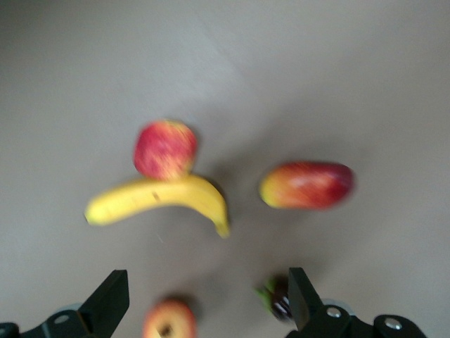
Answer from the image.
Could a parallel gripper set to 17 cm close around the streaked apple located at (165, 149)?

Yep.

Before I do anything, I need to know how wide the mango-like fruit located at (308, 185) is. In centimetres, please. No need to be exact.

6 cm or so.

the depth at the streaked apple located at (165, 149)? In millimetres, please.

Somewhere near 305 mm.

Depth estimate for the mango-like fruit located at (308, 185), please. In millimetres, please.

The depth is 337 mm.

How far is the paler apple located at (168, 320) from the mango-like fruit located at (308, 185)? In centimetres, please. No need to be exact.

My estimate is 26 cm.

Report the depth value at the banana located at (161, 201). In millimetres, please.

It's 347 mm away.

